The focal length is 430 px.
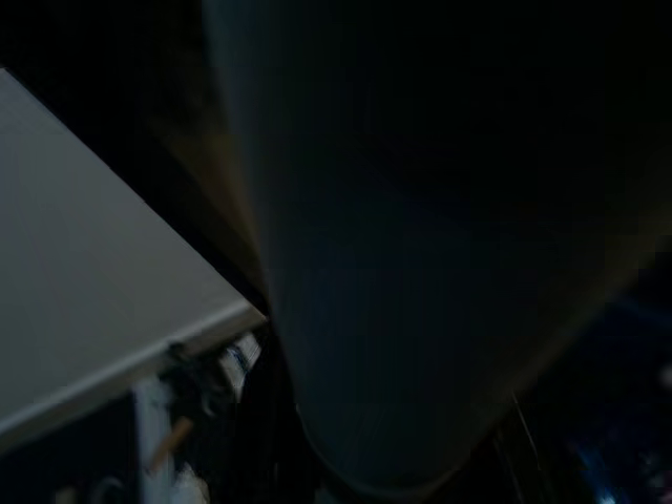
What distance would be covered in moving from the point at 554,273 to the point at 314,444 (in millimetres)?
46

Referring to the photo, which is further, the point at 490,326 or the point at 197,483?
the point at 197,483

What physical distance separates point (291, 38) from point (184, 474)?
2.973ft

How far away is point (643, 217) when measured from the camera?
0.045 metres

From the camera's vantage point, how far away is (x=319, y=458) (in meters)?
0.070

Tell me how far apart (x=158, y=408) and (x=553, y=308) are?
964 mm

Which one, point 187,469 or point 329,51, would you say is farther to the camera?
point 187,469

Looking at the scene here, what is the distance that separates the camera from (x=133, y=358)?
0.854 m

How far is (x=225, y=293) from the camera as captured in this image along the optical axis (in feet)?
2.691

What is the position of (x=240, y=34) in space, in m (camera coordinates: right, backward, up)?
(-0.011, -0.046, 0.024)

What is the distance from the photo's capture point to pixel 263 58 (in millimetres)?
46

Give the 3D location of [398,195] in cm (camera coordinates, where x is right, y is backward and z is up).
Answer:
(0.6, -4.6, 0.6)

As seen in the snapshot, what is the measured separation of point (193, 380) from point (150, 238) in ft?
1.160

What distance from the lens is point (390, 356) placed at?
52mm

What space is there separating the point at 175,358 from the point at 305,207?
2.863 ft

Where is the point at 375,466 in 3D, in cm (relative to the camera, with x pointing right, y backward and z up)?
(0.5, -6.3, -3.2)

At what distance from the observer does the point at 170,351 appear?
836mm

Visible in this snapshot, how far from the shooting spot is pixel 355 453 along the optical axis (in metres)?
0.063

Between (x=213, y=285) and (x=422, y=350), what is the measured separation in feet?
2.573

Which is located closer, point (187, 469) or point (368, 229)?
point (368, 229)

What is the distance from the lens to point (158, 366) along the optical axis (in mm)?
890
